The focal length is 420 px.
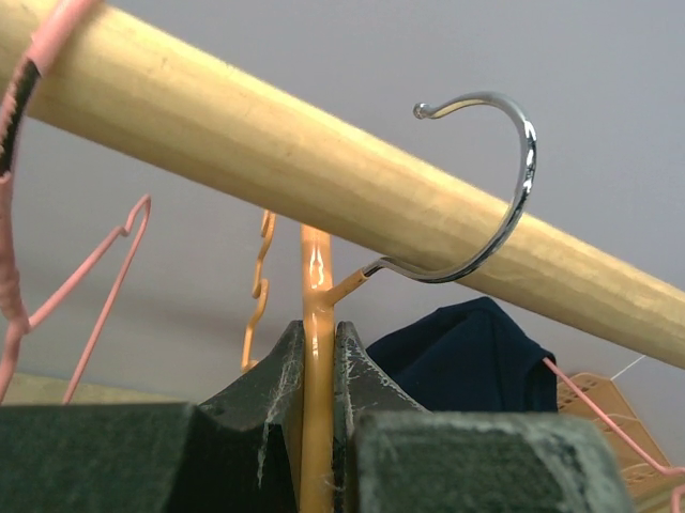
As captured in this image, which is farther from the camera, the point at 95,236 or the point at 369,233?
the point at 95,236

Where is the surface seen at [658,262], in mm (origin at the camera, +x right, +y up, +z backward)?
(449, -3, -594)

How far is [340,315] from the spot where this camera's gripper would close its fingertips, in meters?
0.440

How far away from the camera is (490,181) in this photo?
18.75 inches

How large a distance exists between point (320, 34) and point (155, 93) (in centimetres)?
32.9

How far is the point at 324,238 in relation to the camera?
0.148 metres

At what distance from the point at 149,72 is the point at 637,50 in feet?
1.605

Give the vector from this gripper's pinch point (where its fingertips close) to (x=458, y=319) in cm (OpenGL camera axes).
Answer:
(12.0, -3.5, -27.3)

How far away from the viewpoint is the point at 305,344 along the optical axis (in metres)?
0.122

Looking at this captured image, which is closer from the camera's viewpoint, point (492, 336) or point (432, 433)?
point (432, 433)

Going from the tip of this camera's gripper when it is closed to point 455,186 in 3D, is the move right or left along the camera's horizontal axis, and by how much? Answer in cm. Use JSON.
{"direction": "right", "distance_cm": 3.6}

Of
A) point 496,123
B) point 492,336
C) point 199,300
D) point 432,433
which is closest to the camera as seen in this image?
point 432,433

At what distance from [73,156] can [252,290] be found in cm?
23.9

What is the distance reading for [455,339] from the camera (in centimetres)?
41.2

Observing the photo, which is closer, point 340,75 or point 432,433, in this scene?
point 432,433

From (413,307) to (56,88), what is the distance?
1.789ft

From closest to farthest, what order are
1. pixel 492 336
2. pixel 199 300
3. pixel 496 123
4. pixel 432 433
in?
pixel 432 433 → pixel 492 336 → pixel 496 123 → pixel 199 300

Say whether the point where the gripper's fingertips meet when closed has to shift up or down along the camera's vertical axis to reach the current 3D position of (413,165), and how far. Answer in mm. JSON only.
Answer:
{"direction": "up", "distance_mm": 48}

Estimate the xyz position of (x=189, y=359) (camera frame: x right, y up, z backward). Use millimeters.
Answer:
(-225, -142, -590)

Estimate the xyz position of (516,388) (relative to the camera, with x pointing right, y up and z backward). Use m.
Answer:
(0.141, -0.107, -0.346)

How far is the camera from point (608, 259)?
12.9 centimetres

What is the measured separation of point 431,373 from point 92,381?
1.573 feet

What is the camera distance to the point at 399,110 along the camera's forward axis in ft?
1.362

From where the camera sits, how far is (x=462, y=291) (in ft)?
1.915

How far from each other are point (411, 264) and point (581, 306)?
56mm

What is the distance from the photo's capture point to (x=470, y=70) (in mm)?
399

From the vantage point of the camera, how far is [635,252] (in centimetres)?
57.7
